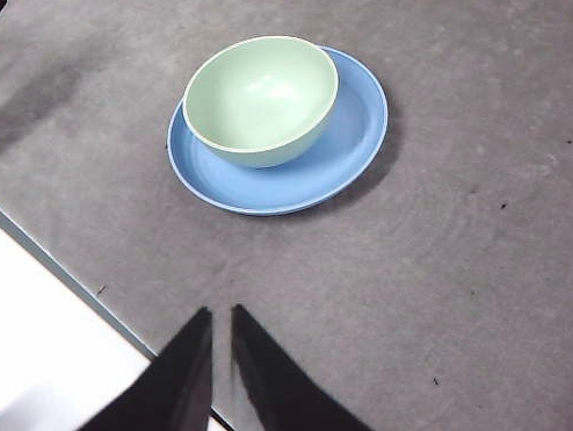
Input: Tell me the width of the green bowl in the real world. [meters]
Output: Around 0.132 m across.
